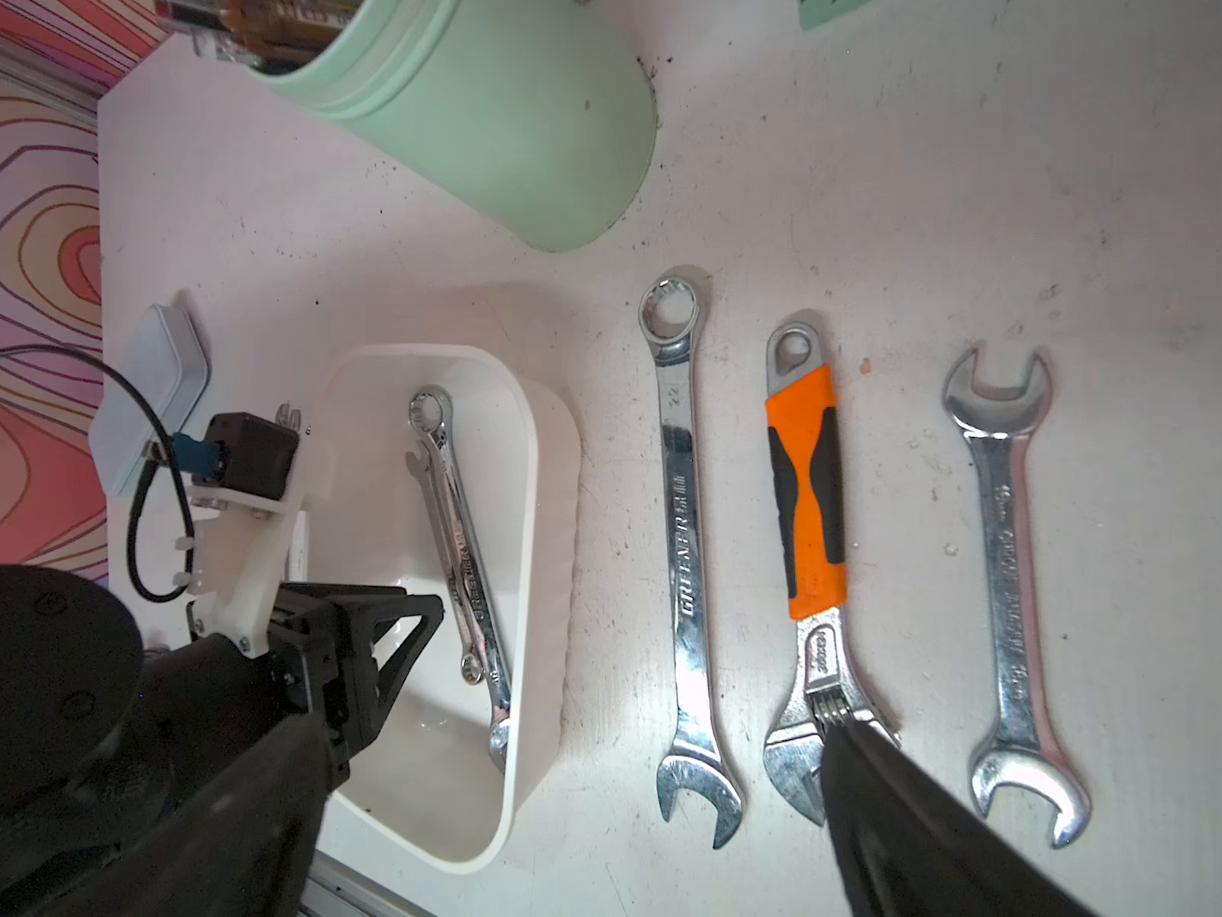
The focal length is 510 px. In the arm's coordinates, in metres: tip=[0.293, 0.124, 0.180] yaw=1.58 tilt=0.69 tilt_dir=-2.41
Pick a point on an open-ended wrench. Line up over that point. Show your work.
Open-ended wrench: pixel (694, 769)
Going straight down, the gripper lands at: (764, 583)
Error right in the picture ≈ -0.034 m
Error up in the picture ≈ -0.090 m
Picture right, in the arm's axes = (cos(yaw), sin(yaw)) = (cos(1.58), sin(1.58)) = (-0.009, 1.000)
Picture up, in the arm's axes = (-sin(yaw), cos(yaw)) = (-1.000, -0.009)
Move = error right × picture right + error up × picture up = -0.034 × (-0.009, 1.000) + (-0.090) × (-1.000, -0.009) = (0.090, -0.033) m
New position = tip + move = (0.293, 0.124) + (0.090, -0.033) = (0.383, 0.091) m
Length of the move = √(0.090² + (-0.033)²) = 0.096 m
Lined up before the move (within 0.02 m)? 0.096 ≥ 0.02, so no
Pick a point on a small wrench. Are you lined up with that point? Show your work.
Small wrench: pixel (429, 412)
Going straight down, the gripper lands at: (764, 583)
Error right in the picture ≈ -0.212 m
Error up in the picture ≈ 0.087 m
Picture right, in the arm's axes = (cos(yaw), sin(yaw)) = (cos(1.58), sin(1.58)) = (-0.009, 1.000)
Picture up, in the arm's axes = (-sin(yaw), cos(yaw)) = (-1.000, -0.009)
Move = error right × picture right + error up × picture up = -0.212 × (-0.009, 1.000) + 0.087 × (-1.000, -0.009) = (-0.085, -0.213) m
New position = tip + move = (0.293, 0.124) + (-0.085, -0.213) = (0.208, -0.089) m
Length of the move = √((-0.085)² + (-0.213)²) = 0.229 m
Lined up (within 0.02 m)? 0.229 ≥ 0.02, so no
